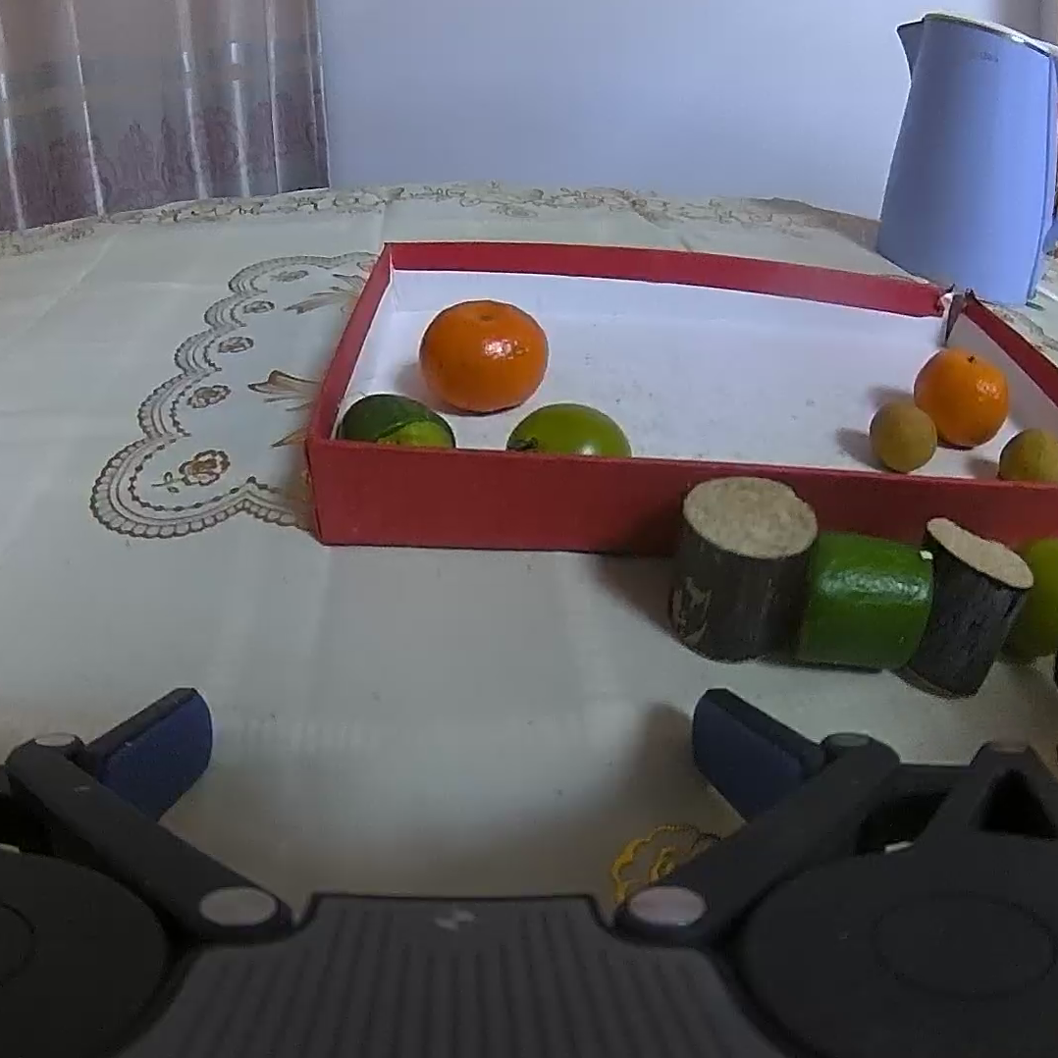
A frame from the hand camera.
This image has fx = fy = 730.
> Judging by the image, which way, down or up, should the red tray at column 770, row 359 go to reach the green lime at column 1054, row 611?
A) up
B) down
B
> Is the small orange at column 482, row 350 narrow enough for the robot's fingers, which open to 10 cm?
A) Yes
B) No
A
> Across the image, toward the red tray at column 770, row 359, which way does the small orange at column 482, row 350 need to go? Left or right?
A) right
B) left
A
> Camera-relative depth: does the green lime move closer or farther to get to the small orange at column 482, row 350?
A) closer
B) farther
B
